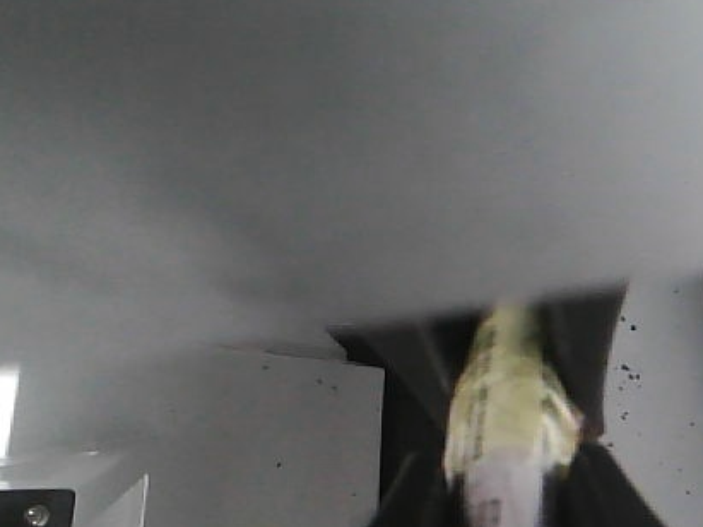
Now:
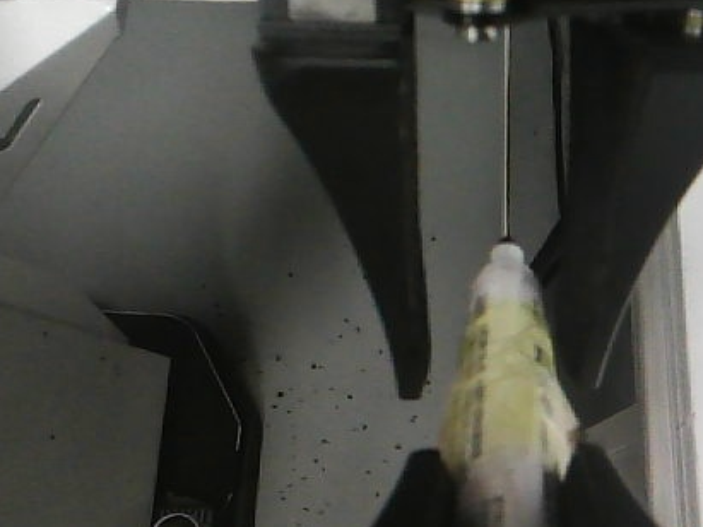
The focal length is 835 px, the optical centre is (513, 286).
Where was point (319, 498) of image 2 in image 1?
hidden
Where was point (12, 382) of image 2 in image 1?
[238, 421]
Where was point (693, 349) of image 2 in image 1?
out of view
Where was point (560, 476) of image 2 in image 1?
on the gripper
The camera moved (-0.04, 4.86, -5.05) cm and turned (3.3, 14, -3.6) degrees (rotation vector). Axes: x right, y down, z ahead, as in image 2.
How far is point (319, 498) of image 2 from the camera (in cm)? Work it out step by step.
Same point in image 1: hidden, so can't triangulate
Depth by eye ≈ 106.4 cm
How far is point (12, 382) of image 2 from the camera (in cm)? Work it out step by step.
Same point in image 1: (238, 421)
Lens distortion: small
Corrected for the turn = (238, 421) rotated by (-3.3, -14, 3.6) degrees = (-30, 464)
Disparity in y = 464 - 382 = 82 px
Pixels from centre = 464 - 286 = 178 px
Depth = (focal length * move down - pixels from centre * move ahead) / disparity = (835 * 4.86 - 178 * (-5.05)) / 82 = (4058.1 - (-898.9)) / 82 = 4957 / 82 = 60.5 cm
